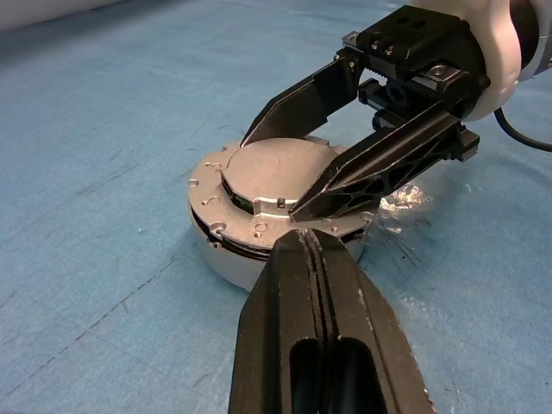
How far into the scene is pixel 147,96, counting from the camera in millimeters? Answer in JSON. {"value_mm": 319}
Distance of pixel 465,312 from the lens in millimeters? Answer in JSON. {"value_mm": 162}
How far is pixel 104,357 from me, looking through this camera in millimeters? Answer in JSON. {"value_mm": 142}
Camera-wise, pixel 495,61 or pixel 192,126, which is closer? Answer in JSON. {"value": "pixel 495,61"}
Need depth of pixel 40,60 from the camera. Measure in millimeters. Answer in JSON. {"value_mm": 376}
